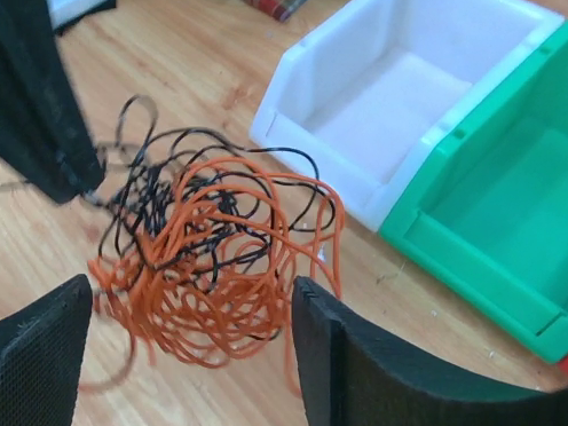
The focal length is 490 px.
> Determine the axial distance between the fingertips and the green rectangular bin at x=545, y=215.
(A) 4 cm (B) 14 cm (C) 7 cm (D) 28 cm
(B) 14 cm
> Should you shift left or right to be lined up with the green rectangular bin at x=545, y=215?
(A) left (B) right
(B) right
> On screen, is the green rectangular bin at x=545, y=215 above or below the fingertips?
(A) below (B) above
(B) above
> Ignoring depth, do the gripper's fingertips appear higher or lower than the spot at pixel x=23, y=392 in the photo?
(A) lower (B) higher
(B) higher
